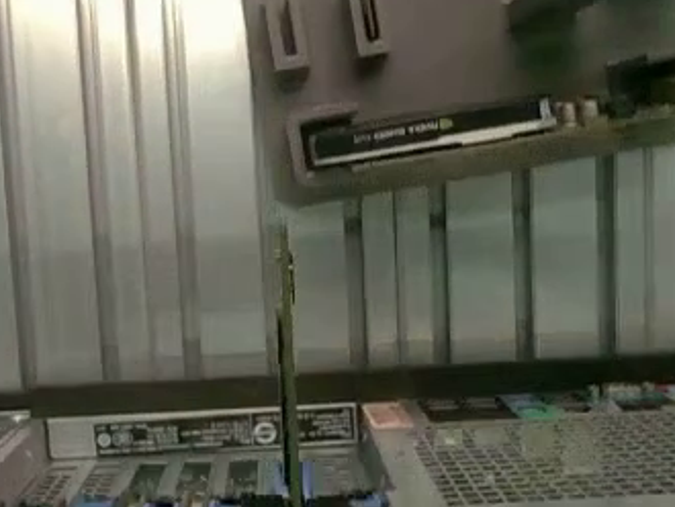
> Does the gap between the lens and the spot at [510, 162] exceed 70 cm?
No
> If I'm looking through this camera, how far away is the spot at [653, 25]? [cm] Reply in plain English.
From the lens, the spot at [653, 25] is about 37.8 cm away.
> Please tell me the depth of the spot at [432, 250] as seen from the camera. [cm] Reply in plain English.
The estimated depth of the spot at [432, 250] from the camera is 39.1 cm.
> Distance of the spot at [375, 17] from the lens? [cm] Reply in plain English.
The depth of the spot at [375, 17] is 35.3 cm.
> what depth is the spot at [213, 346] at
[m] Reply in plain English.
The depth of the spot at [213, 346] is 0.380 m.
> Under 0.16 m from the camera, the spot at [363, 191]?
No
